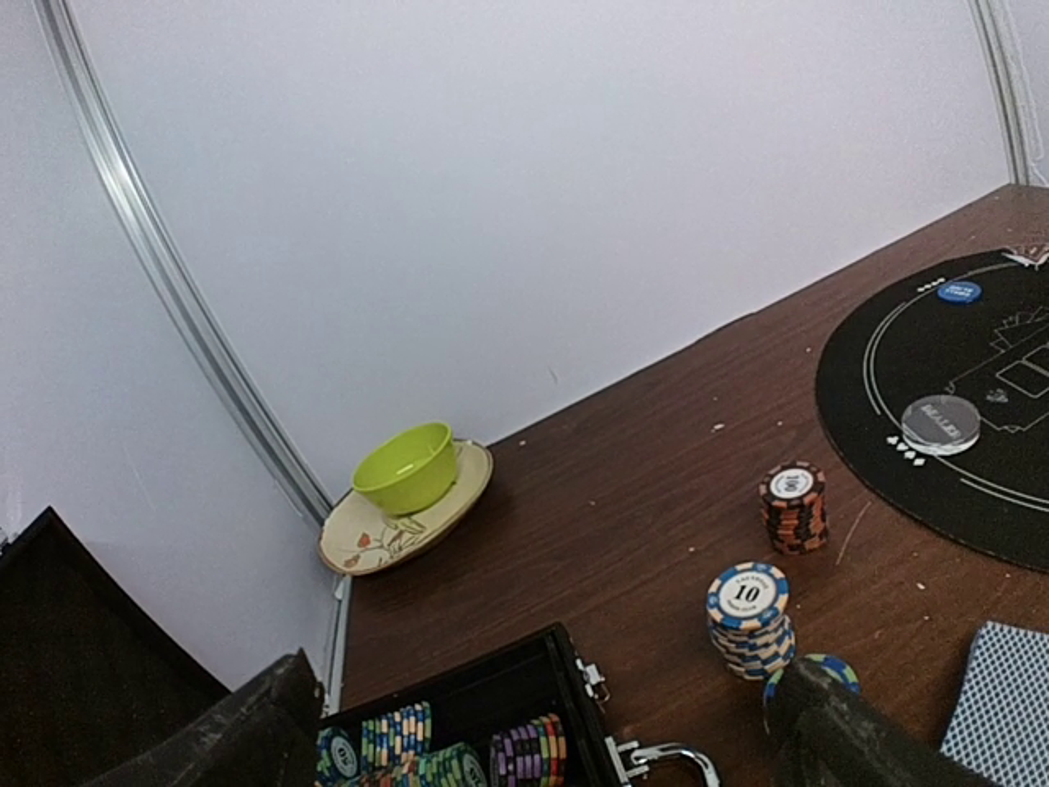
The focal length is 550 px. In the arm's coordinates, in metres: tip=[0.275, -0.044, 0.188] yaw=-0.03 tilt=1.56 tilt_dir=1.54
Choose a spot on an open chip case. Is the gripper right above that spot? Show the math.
Open chip case: at (494, 705)
Going straight down, the gripper lands: below the picture
Offset right in the picture ≈ -0.099 m
Offset up in the picture ≈ 0.121 m
Picture right, in the arm's axes = (cos(yaw), sin(yaw)) = (cos(-0.03), sin(-0.03)) = (1.000, -0.030)
Picture up, in the arm's axes = (-sin(yaw), cos(yaw)) = (0.030, 1.000)
Move = offset right × picture right + offset up × picture up = -0.099 × (1.000, -0.030) + 0.121 × (0.030, 1.000) = (-0.095, 0.124) m
Goal = tip + move = (0.275, -0.044) + (-0.095, 0.124) = (0.180, 0.080) m
Length of the move = √((-0.095)² + 0.124²) = 0.156 m
Lined up (within 0.02 m)? 0.156 ≥ 0.02, so no
